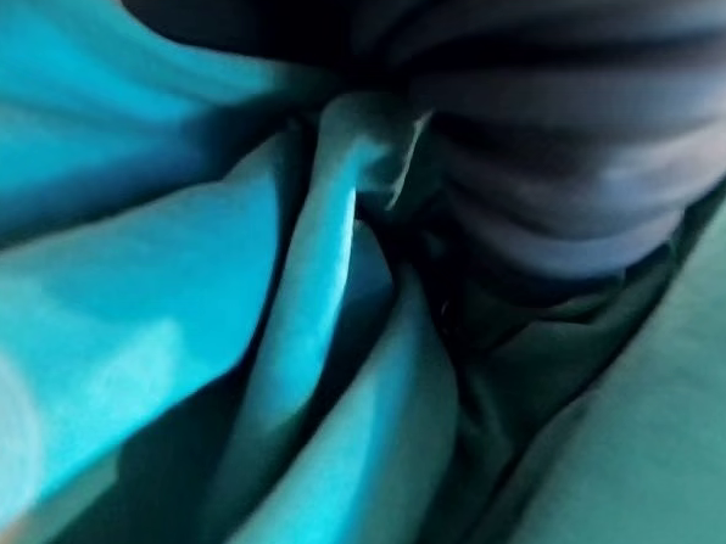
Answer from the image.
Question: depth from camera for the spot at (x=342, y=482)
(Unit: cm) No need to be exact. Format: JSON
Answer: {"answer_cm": 6}

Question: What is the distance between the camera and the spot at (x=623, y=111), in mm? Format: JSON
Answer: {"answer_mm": 68}

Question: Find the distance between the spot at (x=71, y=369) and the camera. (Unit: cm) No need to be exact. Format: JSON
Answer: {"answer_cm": 7}

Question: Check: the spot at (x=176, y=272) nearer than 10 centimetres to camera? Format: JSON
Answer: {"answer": true}

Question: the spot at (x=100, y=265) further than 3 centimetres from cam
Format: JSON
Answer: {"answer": true}

